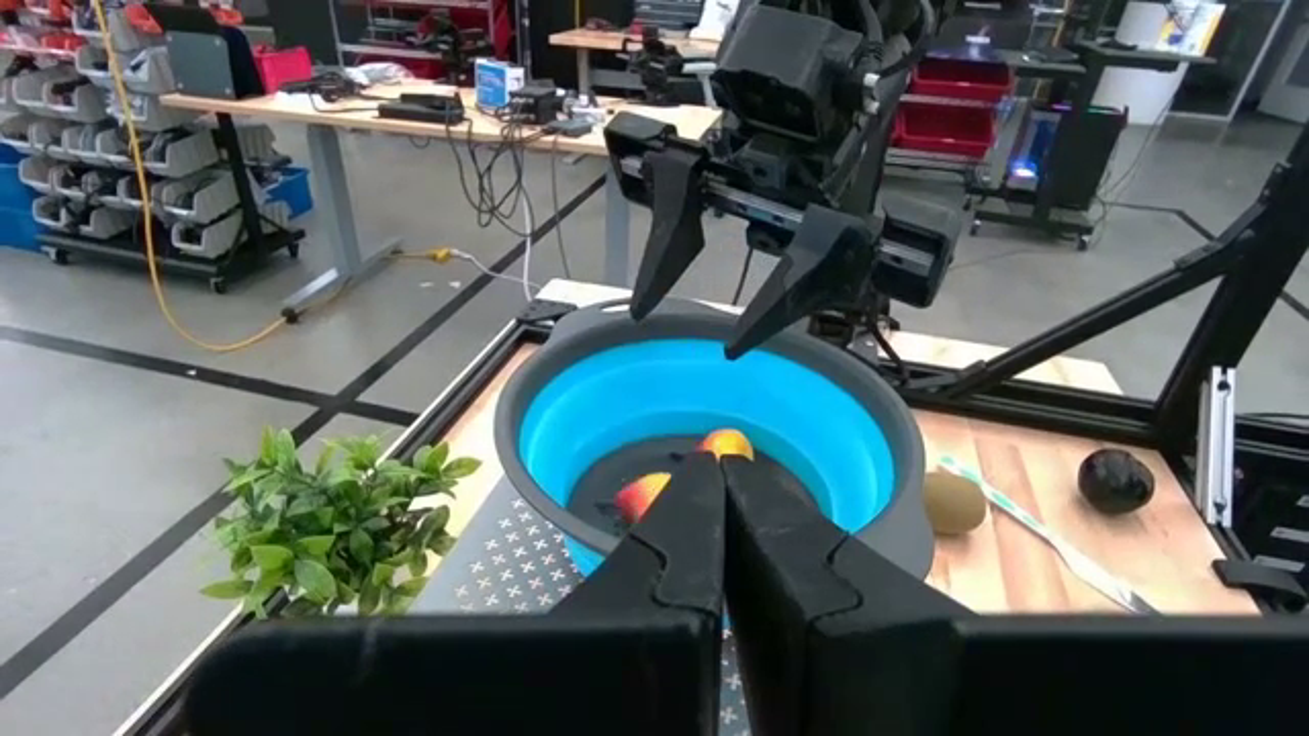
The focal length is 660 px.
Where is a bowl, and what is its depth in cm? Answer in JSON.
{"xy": [628, 387], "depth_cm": 39.0}
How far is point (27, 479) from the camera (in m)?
1.765
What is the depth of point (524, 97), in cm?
209.1
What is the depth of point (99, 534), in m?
1.614
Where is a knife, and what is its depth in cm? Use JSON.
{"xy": [1089, 571], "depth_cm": 54.7}
